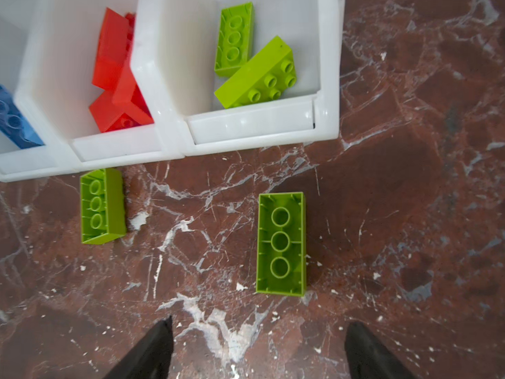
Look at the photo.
The green brick at [281, 213] lies ahead of the gripper tips, along the gripper axis, by 3.3 in.
Between the green lego at [101, 194] and the red lego at [115, 30], the closer to the fingers is the green lego.
The green brick at [281, 213] lies to the gripper's right.
